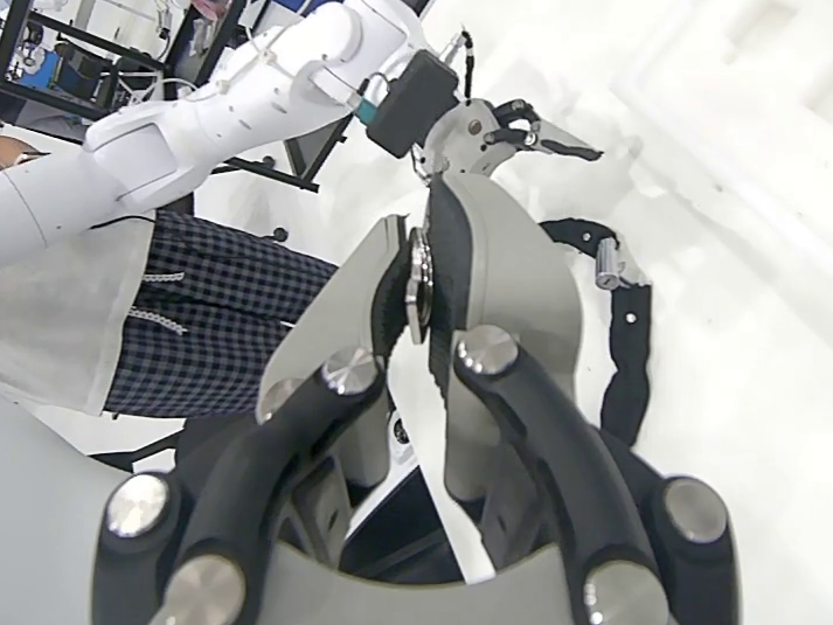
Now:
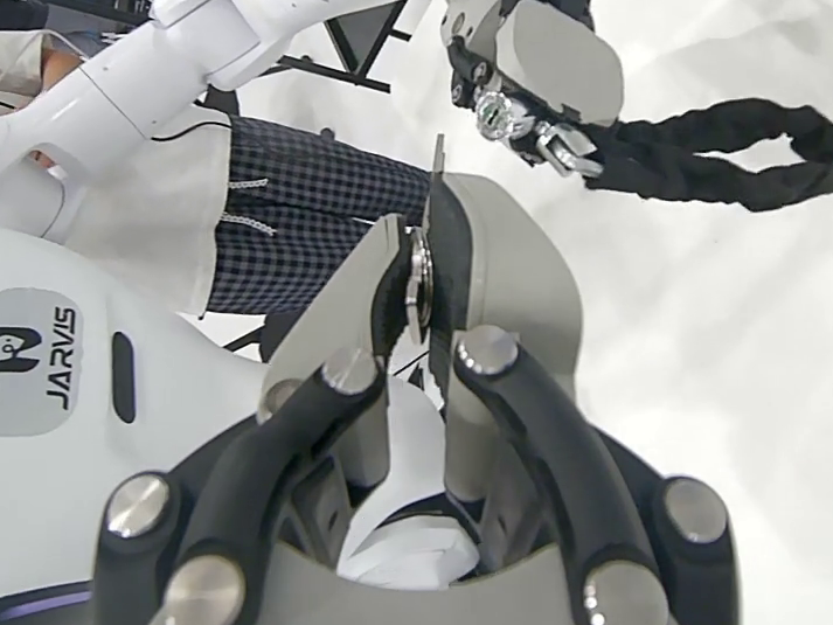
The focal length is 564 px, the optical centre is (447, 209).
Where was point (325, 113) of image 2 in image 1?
[280, 211]
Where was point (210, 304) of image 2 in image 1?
[109, 402]
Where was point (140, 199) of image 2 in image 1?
[47, 288]
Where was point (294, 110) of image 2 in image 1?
[252, 206]
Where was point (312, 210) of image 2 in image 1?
[230, 310]
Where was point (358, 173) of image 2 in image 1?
[283, 274]
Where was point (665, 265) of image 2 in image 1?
hidden
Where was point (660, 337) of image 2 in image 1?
hidden
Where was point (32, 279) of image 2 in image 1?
out of view
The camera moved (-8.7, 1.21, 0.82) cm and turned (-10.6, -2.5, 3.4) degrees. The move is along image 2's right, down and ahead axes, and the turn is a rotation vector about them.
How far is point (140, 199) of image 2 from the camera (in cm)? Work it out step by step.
Match in image 1: (47, 288)
Lens distortion: too large to triangulate
Depth ≈ 81.9 cm
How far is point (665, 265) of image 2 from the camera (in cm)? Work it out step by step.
Match in image 1: hidden, so can't triangulate
Depth ≈ 52.6 cm
